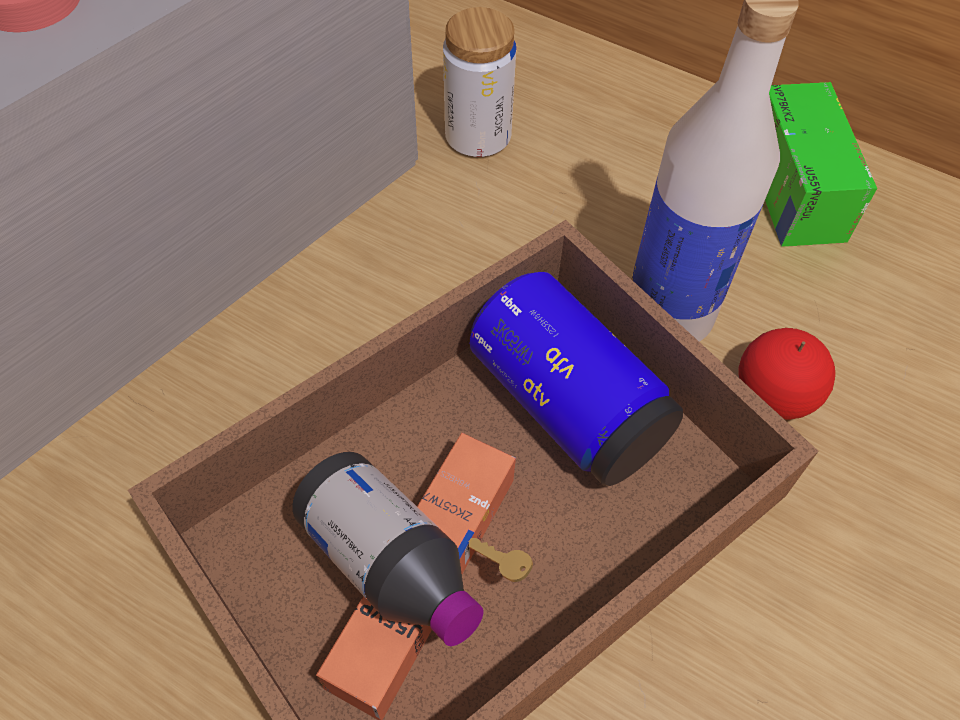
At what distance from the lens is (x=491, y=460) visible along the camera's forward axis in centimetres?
64.2

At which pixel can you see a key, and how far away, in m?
[505,561], 0.589 m

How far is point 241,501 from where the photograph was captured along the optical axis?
2.184 feet

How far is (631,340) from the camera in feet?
2.348

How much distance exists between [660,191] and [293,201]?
11.87 inches

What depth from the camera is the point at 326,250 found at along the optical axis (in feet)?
2.616

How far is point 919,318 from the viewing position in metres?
0.767

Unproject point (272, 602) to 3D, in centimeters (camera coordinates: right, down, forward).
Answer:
(-14.3, 16.7, 62.6)

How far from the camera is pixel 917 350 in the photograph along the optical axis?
749 millimetres

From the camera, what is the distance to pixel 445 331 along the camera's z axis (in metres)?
0.697

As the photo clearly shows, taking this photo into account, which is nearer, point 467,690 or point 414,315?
point 467,690

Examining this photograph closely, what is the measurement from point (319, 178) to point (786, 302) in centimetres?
40.8

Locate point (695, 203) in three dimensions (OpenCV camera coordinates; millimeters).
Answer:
(145, -105, 608)

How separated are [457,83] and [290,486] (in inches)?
14.69

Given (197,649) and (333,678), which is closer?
(333,678)

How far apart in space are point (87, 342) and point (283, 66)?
24.5 cm

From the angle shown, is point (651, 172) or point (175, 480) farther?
point (651, 172)

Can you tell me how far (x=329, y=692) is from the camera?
1.948 ft
